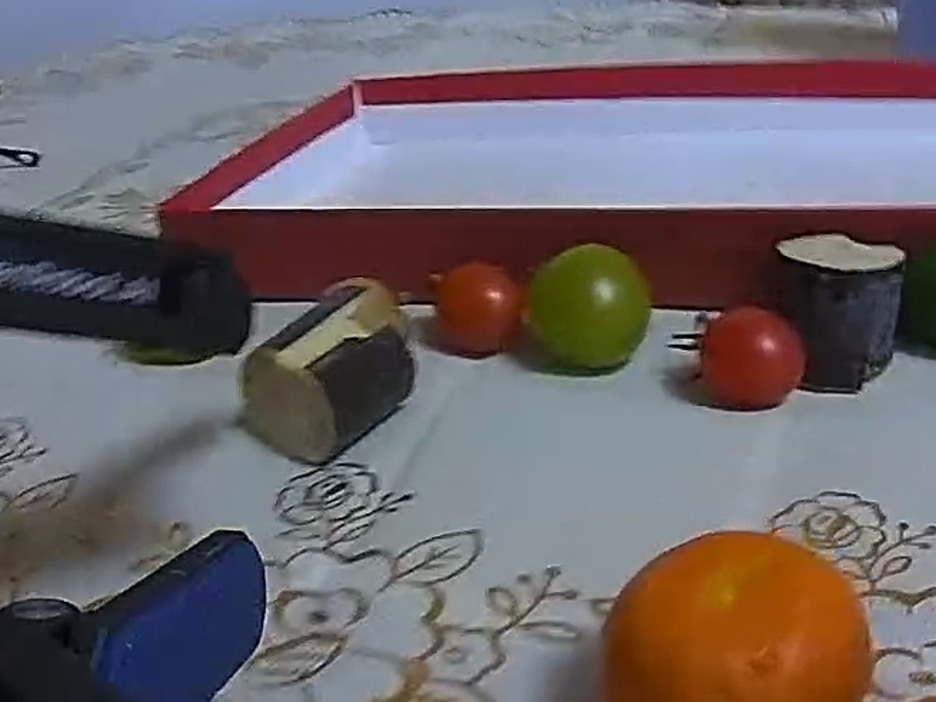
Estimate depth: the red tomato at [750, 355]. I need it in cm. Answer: I'd say 27.1 centimeters.
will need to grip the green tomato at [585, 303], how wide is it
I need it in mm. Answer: That'd be about 34 millimeters.
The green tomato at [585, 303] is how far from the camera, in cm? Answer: I'd estimate 29.3 centimeters.
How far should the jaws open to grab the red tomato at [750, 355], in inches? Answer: I'd put it at 1.1 inches.
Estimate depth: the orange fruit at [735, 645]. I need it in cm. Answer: I'd estimate 15.7 centimeters.
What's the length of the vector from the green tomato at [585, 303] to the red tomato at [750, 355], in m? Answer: Somewhere around 0.050 meters.
